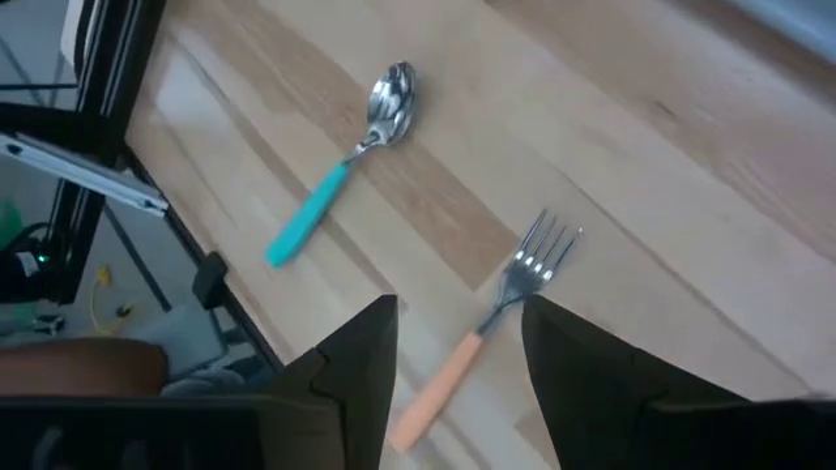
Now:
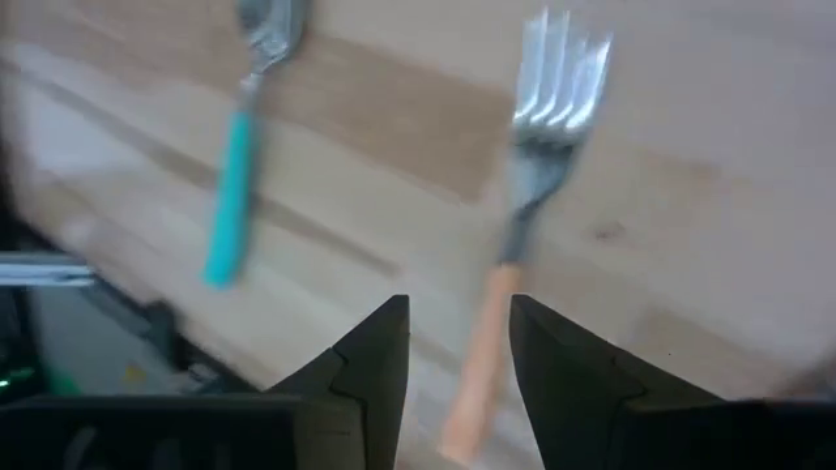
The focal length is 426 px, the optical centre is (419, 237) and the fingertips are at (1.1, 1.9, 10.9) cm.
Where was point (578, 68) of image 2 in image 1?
[549, 250]
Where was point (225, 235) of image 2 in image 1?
[293, 233]
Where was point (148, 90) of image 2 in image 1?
[279, 112]
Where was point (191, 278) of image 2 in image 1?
[250, 249]
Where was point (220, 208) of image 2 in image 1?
[298, 215]
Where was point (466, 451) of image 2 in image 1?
[405, 445]
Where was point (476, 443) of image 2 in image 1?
[413, 442]
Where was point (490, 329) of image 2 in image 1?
[451, 369]
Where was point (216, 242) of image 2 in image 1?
[284, 235]
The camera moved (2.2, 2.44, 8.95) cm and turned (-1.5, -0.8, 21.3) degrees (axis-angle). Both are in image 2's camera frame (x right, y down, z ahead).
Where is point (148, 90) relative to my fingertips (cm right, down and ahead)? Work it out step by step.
Match in image 1: (279, 112)
Lens distortion: small
Without the rotation = (279, 112) rotated by (1.5, 0.8, -21.3) degrees = (247, 159)
Shift in x = 247 - 148 = 99 px
Pixels from centre = 247 - 419 = -172 px
Depth = (focal length * move right - pixels from centre * move ahead) / shift = (426 * 2.2 - (-172) * 8.95) / 99 = (937.2 - (-1539.4)) / 99 = 2476.6 / 99 = 25.0 cm
Right of the camera ~ -16.1 cm
Down from the camera ~ -8.8 cm
From the fingertips = (right, down, depth) - fingertips = (-16.1, -8.8, 25.0) - (1.1, 1.9, 10.9) = (-17.2, -10.7, 14.1) cm
Would closing now pinch that exact spot? no
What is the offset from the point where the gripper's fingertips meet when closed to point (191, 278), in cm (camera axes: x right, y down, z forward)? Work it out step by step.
Match in image 1: (250, 249)
Lens distortion: small
Without the rotation = (250, 249) rotated by (1.5, 0.8, -21.3) degrees = (271, 297)
Shift in x = 271 - 191 = 80 px
Pixels from centre = 271 - 419 = -148 px
Depth = (focal length * move right - pixels from centre * move ahead) / shift = (426 * 2.2 - (-148) * 8.95) / 80 = (937.2 - (-1324.6)) / 80 = 2261.8 / 80 = 28.3 cm
Right of the camera = (x - centre x) * depth / focal length = (191 - 419) * 28.3 / 426 = -15.1 cm
Down from the camera = (y - centre y) * depth / focal length = (278 - 237) * 28.3 / 426 = 2.7 cm
From the fingertips = (right, down, depth) - fingertips = (-15.1, 2.7, 28.3) - (1.1, 1.9, 10.9) = (-16.2, 0.8, 17.4) cm
Would closing now pinch that exact spot? no
